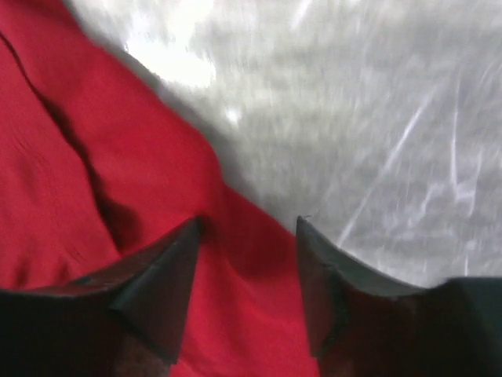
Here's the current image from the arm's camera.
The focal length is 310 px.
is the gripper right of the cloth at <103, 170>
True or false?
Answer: true
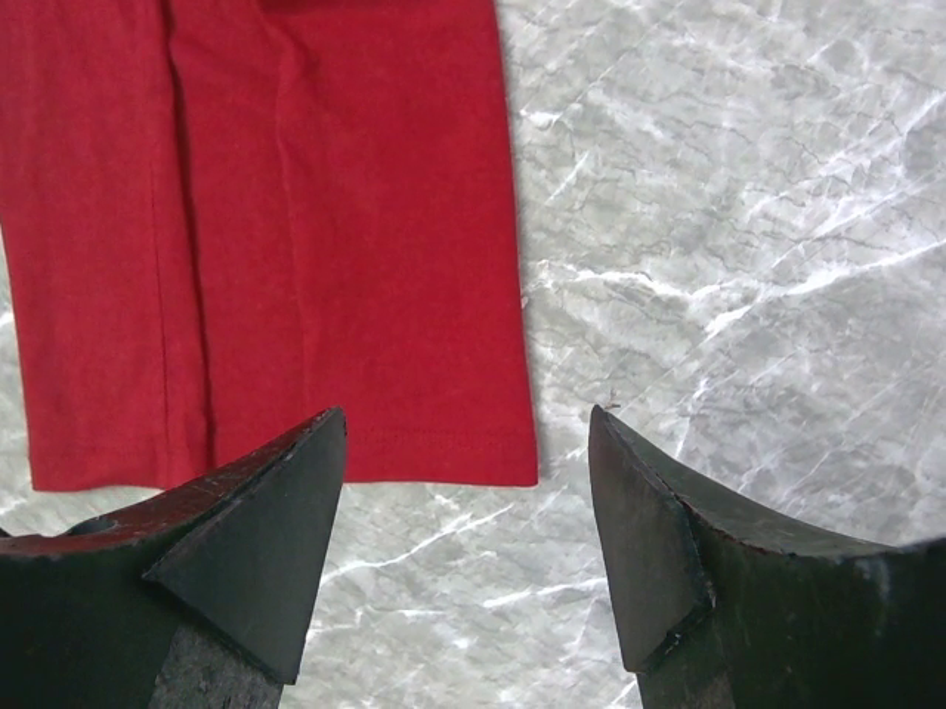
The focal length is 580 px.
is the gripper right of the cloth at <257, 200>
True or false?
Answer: true
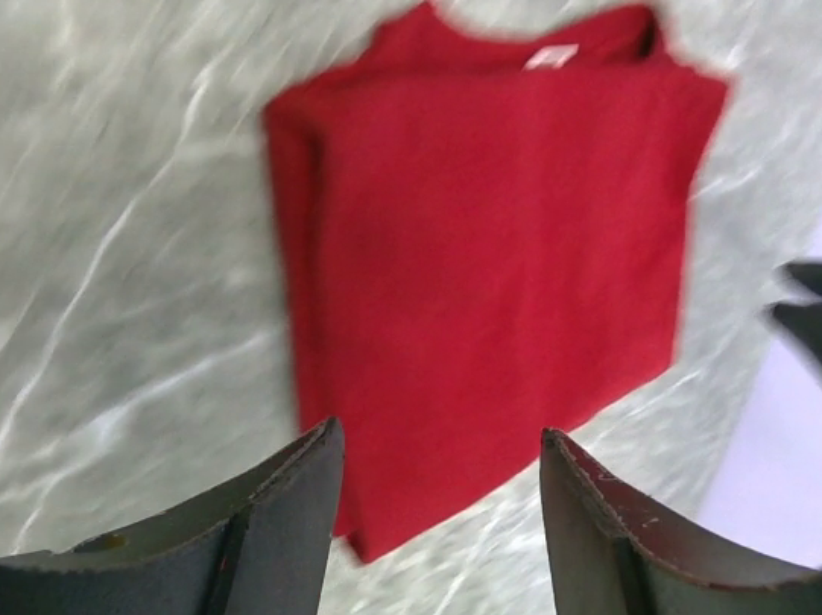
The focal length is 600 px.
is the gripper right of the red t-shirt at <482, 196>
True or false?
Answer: false
